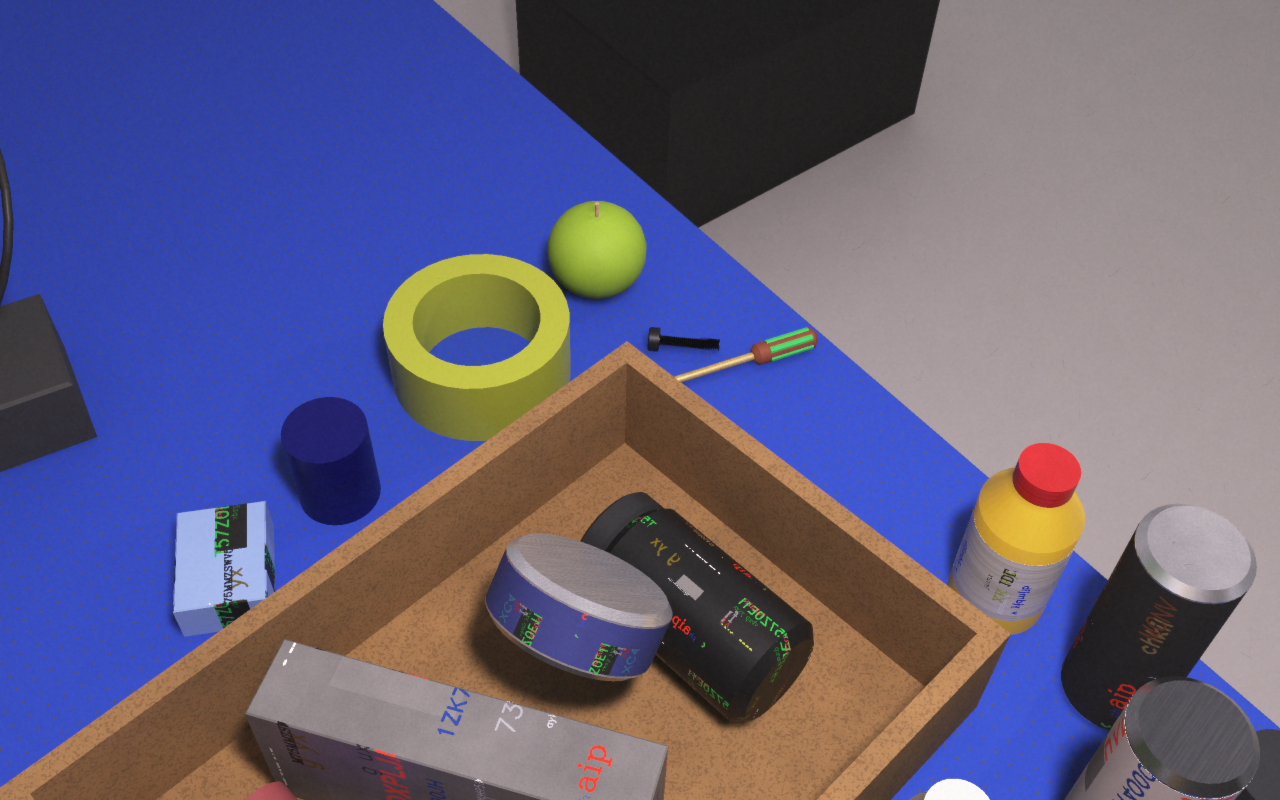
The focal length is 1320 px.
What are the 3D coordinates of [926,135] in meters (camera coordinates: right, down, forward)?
(0.490, -0.452, 2.254)

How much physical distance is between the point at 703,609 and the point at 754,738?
0.253ft

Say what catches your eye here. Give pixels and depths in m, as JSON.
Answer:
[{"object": "cylinder", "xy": [331, 460], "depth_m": 0.703}, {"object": "jar", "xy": [709, 608], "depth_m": 0.642}]

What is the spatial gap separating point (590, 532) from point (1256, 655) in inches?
49.12

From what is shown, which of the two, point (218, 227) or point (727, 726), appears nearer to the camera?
point (727, 726)

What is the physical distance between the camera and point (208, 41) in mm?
1038

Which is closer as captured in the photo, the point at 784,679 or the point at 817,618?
the point at 784,679

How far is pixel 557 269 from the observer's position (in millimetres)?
838

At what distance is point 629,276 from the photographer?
0.838 metres

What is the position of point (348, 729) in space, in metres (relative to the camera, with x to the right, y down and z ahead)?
(-0.127, 0.143, 0.572)

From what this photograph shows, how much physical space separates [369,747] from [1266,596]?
4.714ft

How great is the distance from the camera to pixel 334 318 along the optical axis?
849 millimetres

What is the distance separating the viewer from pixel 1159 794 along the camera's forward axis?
0.527 metres

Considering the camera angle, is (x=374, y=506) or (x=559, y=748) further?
(x=374, y=506)

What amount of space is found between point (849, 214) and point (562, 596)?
162.7cm

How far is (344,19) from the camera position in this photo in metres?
1.061

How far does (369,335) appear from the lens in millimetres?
840

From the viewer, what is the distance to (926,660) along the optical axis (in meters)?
0.671
